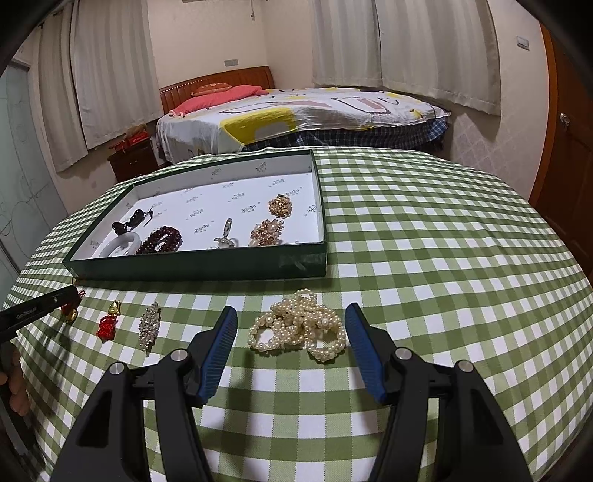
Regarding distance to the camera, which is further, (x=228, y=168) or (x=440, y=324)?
(x=228, y=168)

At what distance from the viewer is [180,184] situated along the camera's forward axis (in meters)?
0.340

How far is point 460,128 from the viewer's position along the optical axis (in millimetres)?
1004

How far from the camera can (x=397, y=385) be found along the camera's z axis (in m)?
0.062

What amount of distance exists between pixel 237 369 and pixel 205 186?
29.3 centimetres

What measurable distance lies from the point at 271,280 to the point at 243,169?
0.708ft

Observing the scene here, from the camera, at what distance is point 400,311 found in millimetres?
143

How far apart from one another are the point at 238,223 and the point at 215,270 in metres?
0.081

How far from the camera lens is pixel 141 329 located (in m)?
0.141

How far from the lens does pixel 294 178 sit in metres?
0.313

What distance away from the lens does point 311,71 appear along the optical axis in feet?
5.752

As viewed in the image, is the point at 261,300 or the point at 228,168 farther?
the point at 228,168

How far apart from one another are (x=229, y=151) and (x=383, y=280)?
1.711ft

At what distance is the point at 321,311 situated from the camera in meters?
0.135

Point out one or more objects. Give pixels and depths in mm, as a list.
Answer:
- pearls [298, 326]: 134 mm

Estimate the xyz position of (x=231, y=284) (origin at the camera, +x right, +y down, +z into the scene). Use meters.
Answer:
(-0.048, 0.025, 0.181)

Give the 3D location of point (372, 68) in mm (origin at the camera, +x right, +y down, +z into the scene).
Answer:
(626, -1404, 1197)
